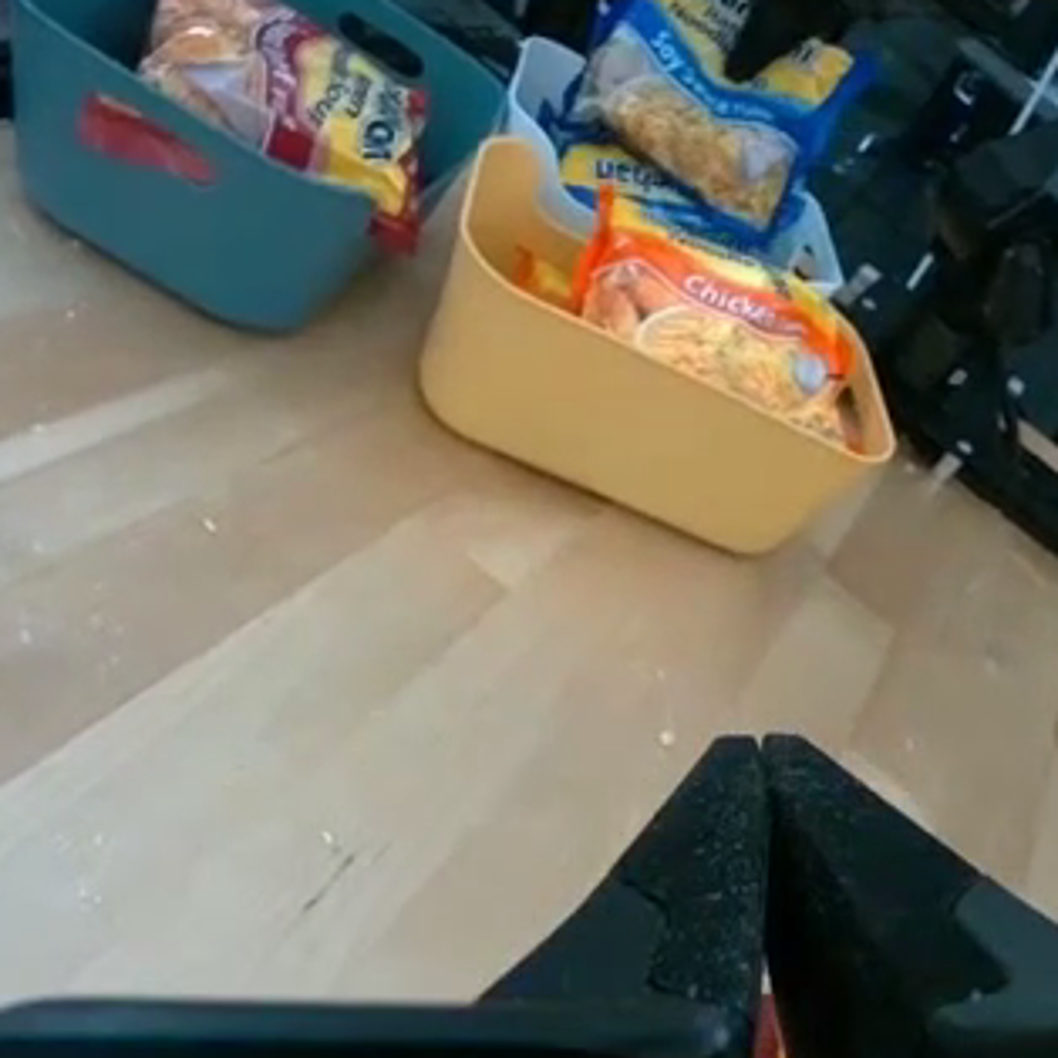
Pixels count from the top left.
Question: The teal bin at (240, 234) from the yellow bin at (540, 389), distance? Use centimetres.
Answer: ~12.5 centimetres.

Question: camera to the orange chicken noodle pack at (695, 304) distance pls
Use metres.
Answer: ~0.464 metres.

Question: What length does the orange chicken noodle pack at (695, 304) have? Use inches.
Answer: ~5.0 inches.

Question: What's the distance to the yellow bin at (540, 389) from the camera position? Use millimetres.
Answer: ~441 millimetres.

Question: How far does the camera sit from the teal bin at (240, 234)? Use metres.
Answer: ~0.401 metres.

